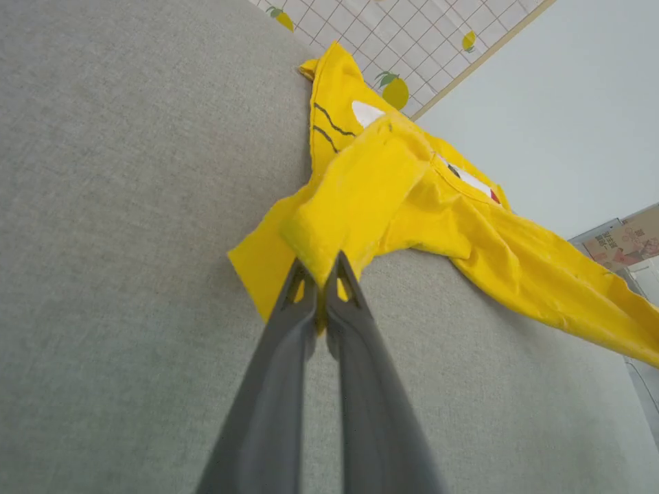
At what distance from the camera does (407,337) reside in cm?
22.8

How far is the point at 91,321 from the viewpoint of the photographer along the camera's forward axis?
126 millimetres

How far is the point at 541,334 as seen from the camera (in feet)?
1.205

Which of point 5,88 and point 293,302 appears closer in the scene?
point 293,302

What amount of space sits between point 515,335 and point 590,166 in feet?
4.273

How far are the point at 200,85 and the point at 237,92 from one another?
2.7 cm

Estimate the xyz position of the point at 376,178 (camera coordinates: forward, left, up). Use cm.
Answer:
(15.6, -2.2, 3.2)

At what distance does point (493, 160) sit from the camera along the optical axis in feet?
4.180

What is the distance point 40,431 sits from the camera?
0.349 feet

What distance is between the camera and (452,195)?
297 mm

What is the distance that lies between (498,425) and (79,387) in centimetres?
26.8

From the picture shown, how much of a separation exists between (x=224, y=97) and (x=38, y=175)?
12.1 cm

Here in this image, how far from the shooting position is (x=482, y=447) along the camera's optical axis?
23.6 cm

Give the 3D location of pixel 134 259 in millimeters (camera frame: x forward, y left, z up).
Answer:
(143, 86, -6)

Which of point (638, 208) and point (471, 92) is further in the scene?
point (638, 208)

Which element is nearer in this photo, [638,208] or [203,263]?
[203,263]

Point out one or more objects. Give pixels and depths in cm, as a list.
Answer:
- plain pale wall [591, 103]: 106.6 cm
- cardboard box [631, 241]: 239.4 cm

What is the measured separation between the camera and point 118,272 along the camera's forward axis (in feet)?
0.452
